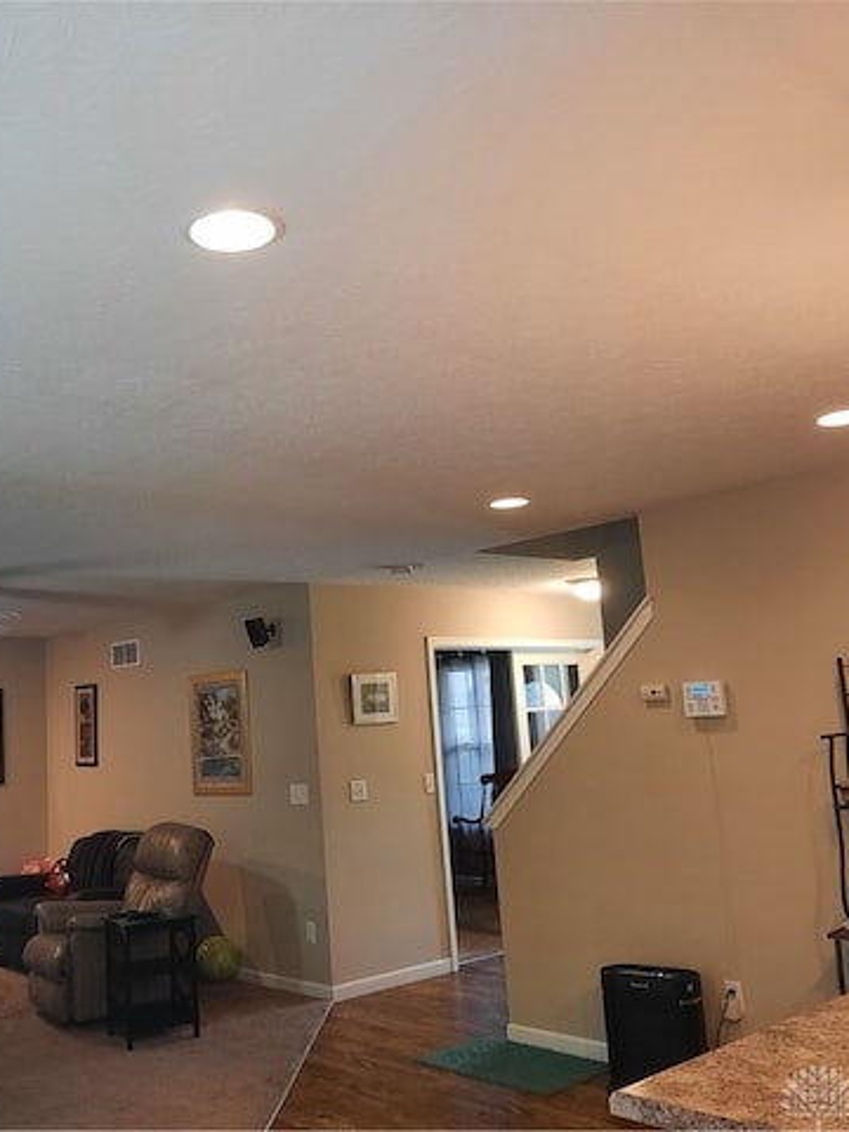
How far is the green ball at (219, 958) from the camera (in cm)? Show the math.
Endpoints: (218, 935), (218, 982)
Actual span ~ 28.2 cm
Span in the image = 982 - 935 = 47 px
Focal length ~ 1050 px
Depth = focal length * actual span / span in the image = 1050 * 28.2 / 47 = 630.0 cm
